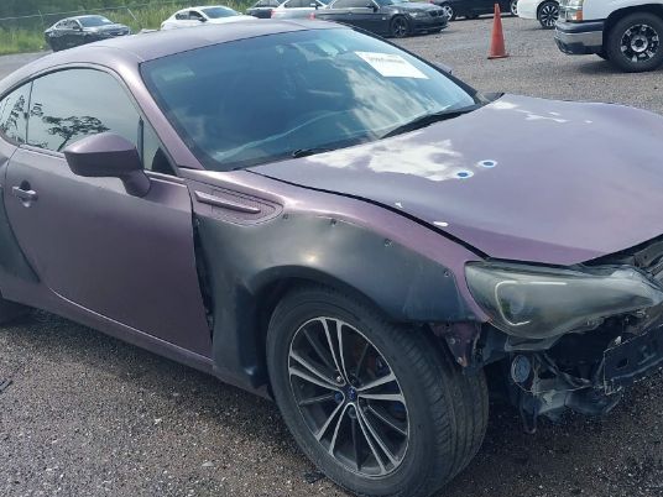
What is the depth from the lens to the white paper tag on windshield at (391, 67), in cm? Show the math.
Opposite edges: (355, 51), (427, 78)
Actual span across the view ≈ 37.3 cm
Span in the image = √((427 − 355)² + (78 − 51)²) = 77 px
Focal length ≈ 830 px
Distance = focal length × actual span / span in the image = 830 × 37.3 / 77 = 402.1 cm
